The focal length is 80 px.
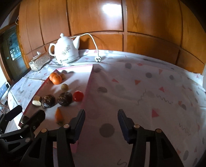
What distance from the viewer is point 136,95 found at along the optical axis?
8.53 inches

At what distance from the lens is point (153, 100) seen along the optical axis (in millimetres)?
197

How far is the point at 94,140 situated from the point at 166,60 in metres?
0.560

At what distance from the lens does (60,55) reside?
1.214 ft

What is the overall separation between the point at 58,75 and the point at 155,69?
40.8 centimetres

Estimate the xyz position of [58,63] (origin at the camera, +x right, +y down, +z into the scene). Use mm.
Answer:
(-266, -164, 422)

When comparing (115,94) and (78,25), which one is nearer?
(115,94)

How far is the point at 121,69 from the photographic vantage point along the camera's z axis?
0.316 meters

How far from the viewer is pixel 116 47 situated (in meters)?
0.435

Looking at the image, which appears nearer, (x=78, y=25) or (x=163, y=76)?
(x=163, y=76)

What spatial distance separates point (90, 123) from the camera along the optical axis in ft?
0.521

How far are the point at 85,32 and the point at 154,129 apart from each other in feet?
1.926

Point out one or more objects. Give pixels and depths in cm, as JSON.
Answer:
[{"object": "dark fruits", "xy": [64, 97], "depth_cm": 18.7}, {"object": "patterned tablecloth", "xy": [148, 92], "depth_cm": 22.2}, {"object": "tomato", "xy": [78, 96], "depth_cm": 19.2}, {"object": "tray", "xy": [88, 82], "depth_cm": 22.6}]

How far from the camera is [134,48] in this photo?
399 mm

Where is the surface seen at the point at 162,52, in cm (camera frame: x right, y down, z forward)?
(37.2, -22.8, 33.5)

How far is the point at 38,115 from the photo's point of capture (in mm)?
85

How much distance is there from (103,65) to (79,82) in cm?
13.3

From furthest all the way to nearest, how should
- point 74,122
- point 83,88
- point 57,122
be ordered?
point 83,88, point 57,122, point 74,122
